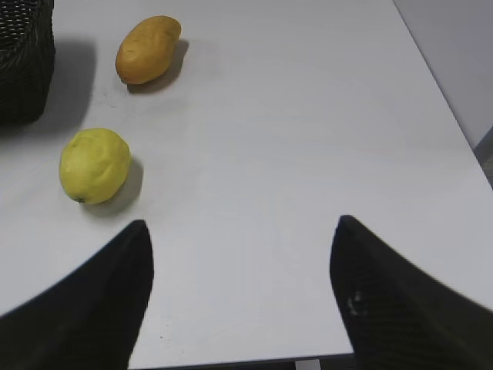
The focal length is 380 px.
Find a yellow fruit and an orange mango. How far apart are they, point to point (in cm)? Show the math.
Yellow fruit: pixel (94, 165), depth ~ 33.7 cm
Orange mango: pixel (148, 49), depth ~ 43.8 cm
Offset in the image plane ~ 13.6 cm
Depth offset = 43.8 - 33.7 = 10.1 cm
Distance = sqrt(offset in the image plane**2 + depth offset**2) = sqrt(13.6**2 + 10.1**2) = 16.9 cm
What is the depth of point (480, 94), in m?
0.400
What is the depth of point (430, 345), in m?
0.063
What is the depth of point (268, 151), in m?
0.409
